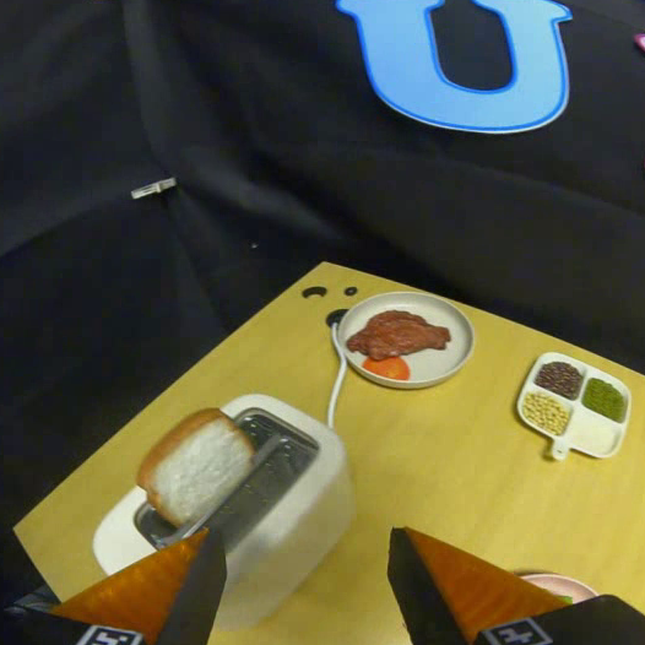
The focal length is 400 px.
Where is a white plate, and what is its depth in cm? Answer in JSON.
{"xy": [449, 357], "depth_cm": 55.4}
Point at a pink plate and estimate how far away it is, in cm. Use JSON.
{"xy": [567, 584], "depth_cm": 28.6}
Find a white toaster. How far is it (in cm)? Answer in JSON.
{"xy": [298, 514], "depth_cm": 26.7}
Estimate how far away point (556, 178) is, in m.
0.403
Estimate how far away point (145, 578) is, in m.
0.103
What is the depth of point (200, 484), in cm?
26.3
